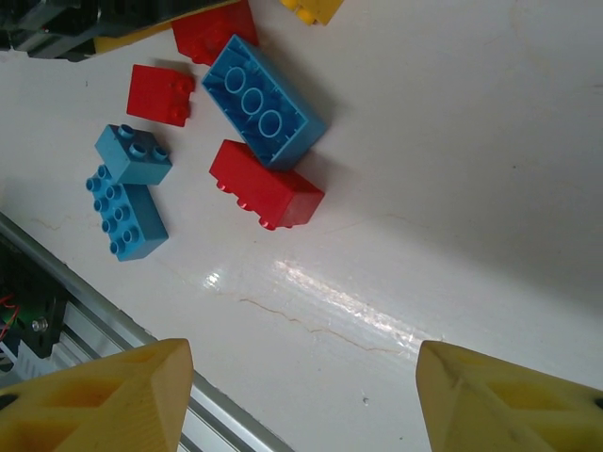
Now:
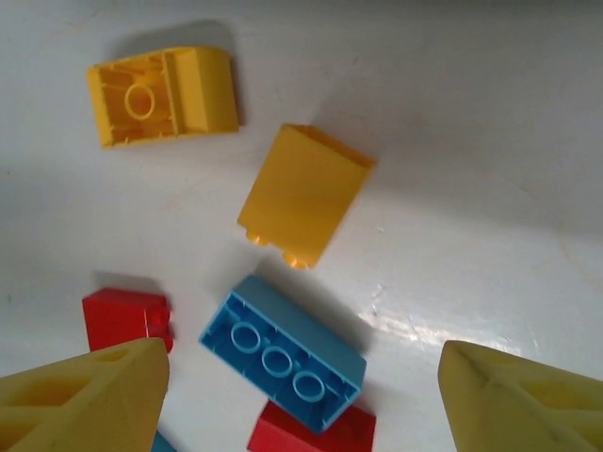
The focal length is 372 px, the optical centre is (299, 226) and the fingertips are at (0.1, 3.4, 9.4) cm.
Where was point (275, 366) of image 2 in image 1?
[249, 107]
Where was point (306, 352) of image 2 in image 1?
[280, 93]
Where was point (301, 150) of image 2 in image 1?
out of view
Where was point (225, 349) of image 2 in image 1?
[217, 91]
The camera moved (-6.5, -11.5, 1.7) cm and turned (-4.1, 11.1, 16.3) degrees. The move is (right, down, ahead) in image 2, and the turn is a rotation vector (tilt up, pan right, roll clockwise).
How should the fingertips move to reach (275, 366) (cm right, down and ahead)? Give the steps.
Match in image 1: (249, 107)
Lens distortion: small
Without the rotation = (249, 107) rotated by (4.1, -11.1, -16.3) degrees = (133, 101)
Parallax in y = 101 - 366 = -265 px
Pixels from centre = 101 - 226 = -125 px
Depth = (focal length × move down - pixels from centre × move ahead) / parallax = (372 × (-11.5) - (-125) × 1.7) / (-265) = (-4278 - (-212.5)) / (-265) = -4065.5 / (-265) = 15.3 cm
Right of the camera = (x - centre x) × depth / focal length = (275 - 299) × 15.3 / 372 = -1.0 cm
Down from the camera = (y - centre y) × depth / focal length = (366 - 226) × 15.3 / 372 = 5.8 cm
Offset = (right, down, depth) - fingertips = (-1.0, 5.8, 15.3) - (0.1, 3.4, 9.4) = (-1.1, 2.4, 5.9) cm
Between the fingers? no
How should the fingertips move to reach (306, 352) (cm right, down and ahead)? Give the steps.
Match in image 1: (280, 93)
Lens distortion: small
Without the rotation = (280, 93) rotated by (4.1, -11.1, -16.3) degrees = (162, 79)
Parallax in y = 79 - 352 = -273 px
Pixels from centre = 79 - 226 = -147 px
Depth = (focal length × move down - pixels from centre × move ahead) / parallax = (372 × (-11.5) - (-147) × 1.7) / (-273) = (-4278 - (-249.9)) / (-273) = -4028.1 / (-273) = 14.8 cm
Right of the camera = (x - centre x) × depth / focal length = (306 - 299) × 14.8 / 372 = 0.3 cm
Down from the camera = (y - centre y) × depth / focal length = (352 - 226) × 14.8 / 372 = 5.0 cm
Offset = (right, down, depth) - fingertips = (0.3, 5.0, 14.8) - (0.1, 3.4, 9.4) = (0.2, 1.6, 5.4) cm
Between the fingers? no
